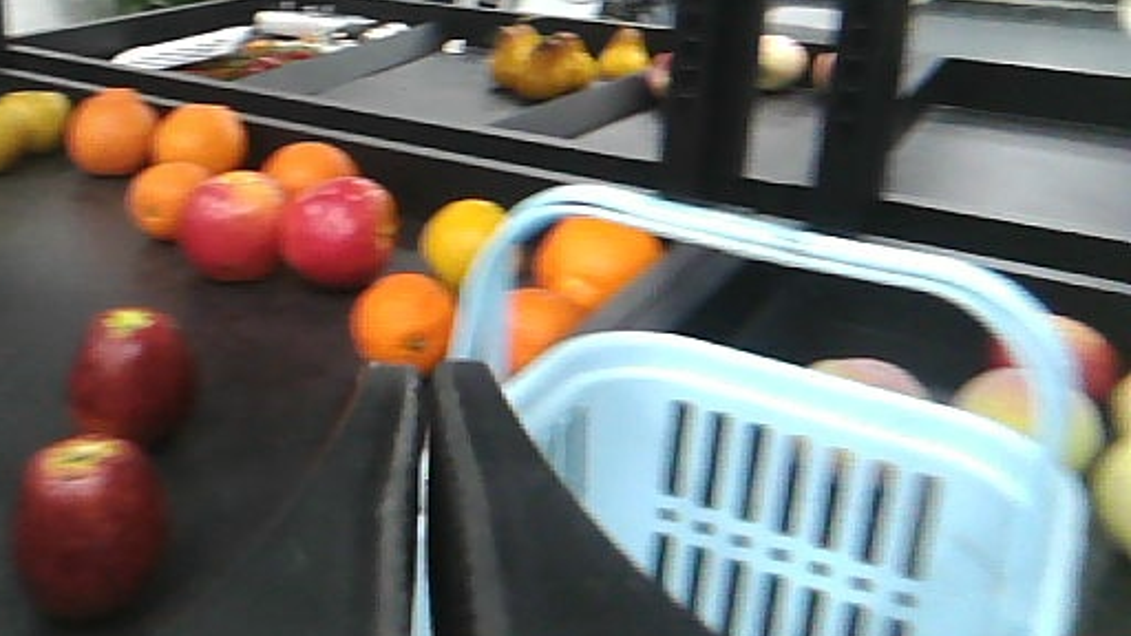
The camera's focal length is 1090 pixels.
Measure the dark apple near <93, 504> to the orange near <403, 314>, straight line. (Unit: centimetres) 27.4 cm
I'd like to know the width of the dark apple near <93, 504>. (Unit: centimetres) 6.7 cm
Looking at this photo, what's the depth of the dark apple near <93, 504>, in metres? 0.489 m
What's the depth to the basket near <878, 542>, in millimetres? 436 mm
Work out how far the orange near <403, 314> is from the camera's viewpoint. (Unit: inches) 28.4 in
